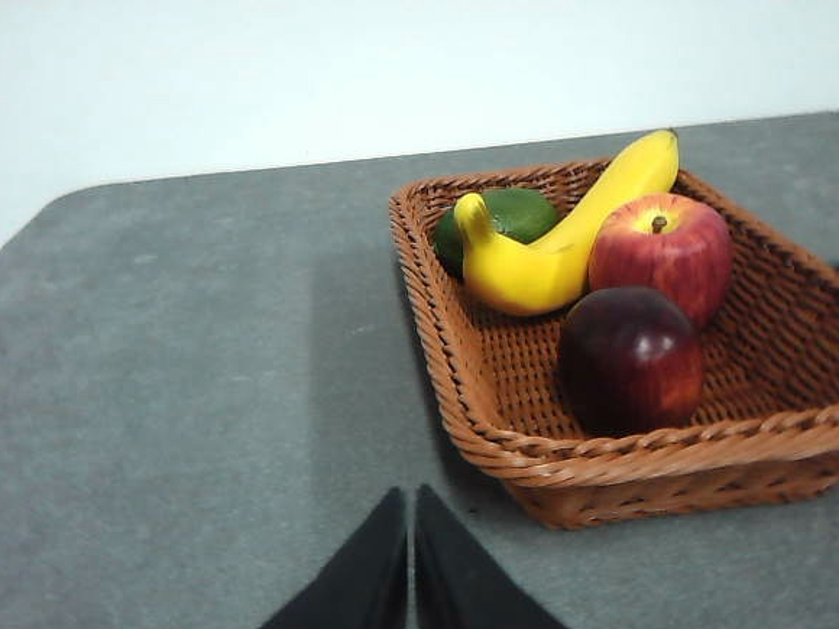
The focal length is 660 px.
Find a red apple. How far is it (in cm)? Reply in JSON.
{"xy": [661, 250], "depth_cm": 31.6}
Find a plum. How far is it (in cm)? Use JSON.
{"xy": [631, 360], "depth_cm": 26.5}
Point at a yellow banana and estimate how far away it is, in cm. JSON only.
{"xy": [560, 239], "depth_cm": 37.6}
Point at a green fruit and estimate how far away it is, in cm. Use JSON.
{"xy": [505, 216], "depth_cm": 40.0}
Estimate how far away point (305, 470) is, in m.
0.30
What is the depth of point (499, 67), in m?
0.67
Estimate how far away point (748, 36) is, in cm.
68.4
